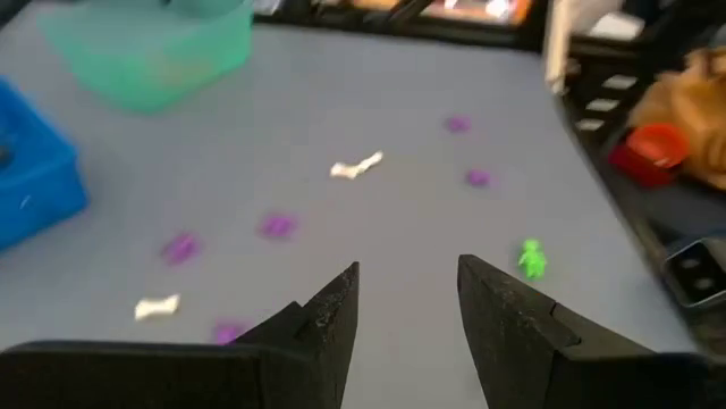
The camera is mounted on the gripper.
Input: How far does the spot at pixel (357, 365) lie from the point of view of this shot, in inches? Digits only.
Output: 9.5
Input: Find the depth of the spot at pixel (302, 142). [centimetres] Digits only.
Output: 37.9
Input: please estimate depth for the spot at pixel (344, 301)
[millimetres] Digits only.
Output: 79
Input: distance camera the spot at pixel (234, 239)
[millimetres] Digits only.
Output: 294
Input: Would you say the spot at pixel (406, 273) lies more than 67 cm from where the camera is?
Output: no
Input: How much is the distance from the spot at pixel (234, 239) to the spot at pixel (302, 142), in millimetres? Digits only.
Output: 132
